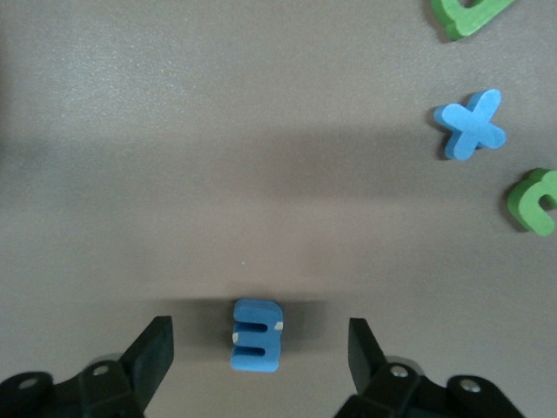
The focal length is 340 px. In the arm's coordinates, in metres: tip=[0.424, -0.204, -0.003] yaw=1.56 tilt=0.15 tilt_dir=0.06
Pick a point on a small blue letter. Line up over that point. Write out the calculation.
Small blue letter: at (258, 334)
Going straight down, the gripper lands at: (260, 340)
Offset right in the picture ≈ -0.001 m
Offset up in the picture ≈ 0.003 m
Picture right, in the arm's axes = (cos(yaw), sin(yaw)) = (cos(1.56), sin(1.56)) = (0.011, 1.000)
Picture up, in the arm's axes = (-sin(yaw), cos(yaw)) = (-1.000, 0.011)
Move = offset right × picture right + offset up × picture up = -0.001 × (0.011, 1.000) + 0.003 × (-1.000, 0.011) = (-0.003, -0.001) m
Target = tip + move = (0.424, -0.204) + (-0.003, -0.001) = (0.421, -0.205) m
Length of the move = √((-0.003)² + (-0.001)²) = 0.003 m
Lined up to begin with (within 0.02 m)? 0.003 < 0.02, so yes
